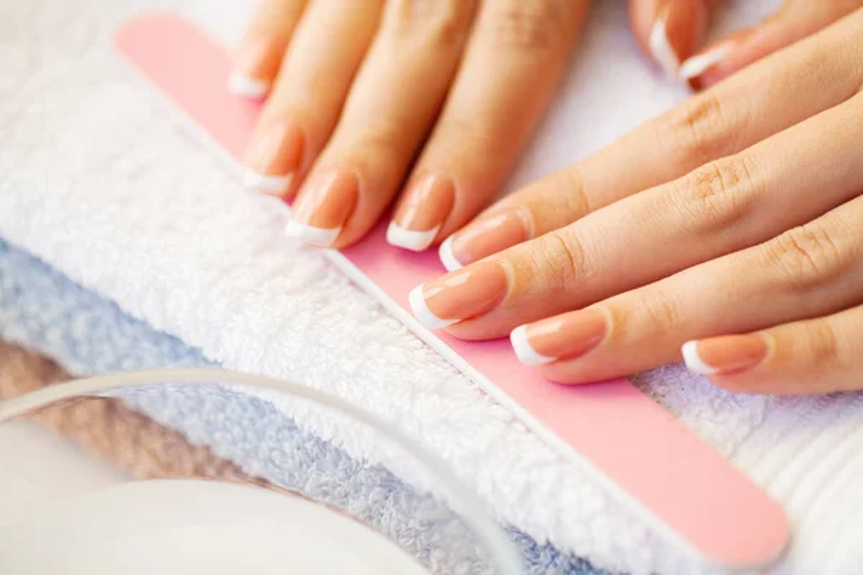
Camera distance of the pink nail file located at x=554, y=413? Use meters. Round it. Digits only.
0.28
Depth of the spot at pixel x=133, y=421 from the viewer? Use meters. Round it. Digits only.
0.27
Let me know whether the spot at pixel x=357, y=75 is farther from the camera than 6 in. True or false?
true
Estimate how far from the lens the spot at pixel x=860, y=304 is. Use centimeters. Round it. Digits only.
30
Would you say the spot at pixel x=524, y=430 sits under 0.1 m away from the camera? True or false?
false
